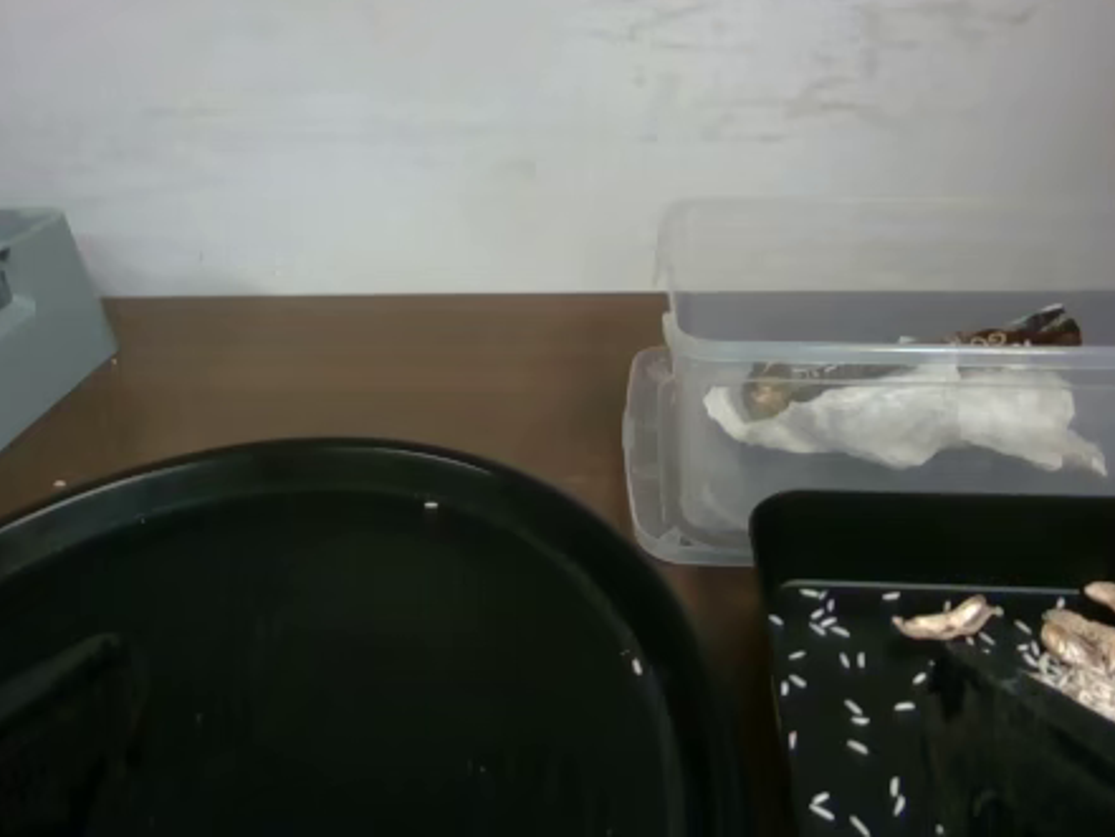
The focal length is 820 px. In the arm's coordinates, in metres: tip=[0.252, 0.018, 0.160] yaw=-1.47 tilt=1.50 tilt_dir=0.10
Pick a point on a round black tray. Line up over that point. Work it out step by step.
Round black tray: at (309, 587)
Spot straight below the gripper: below the image
Offset right in the image ≈ -0.106 m
Offset up in the image ≈ 0.202 m
Image right, in the arm's axes = (cos(yaw), sin(yaw)) = (cos(-1.47), sin(-1.47)) = (0.101, -0.995)
Image up, in the arm's axes = (-sin(yaw), cos(yaw)) = (0.995, 0.101)
Move = offset right × image right + offset up × image up = -0.106 × (0.101, -0.995) + 0.202 × (0.995, 0.101) = (0.190, 0.126) m
New position = tip + move = (0.252, 0.018) + (0.190, 0.126) = (0.442, 0.144) m
Length of the move = √(0.190² + 0.126²) = 0.228 m
Already lined up (within 0.02 m)? 0.228 ≥ 0.02, so no
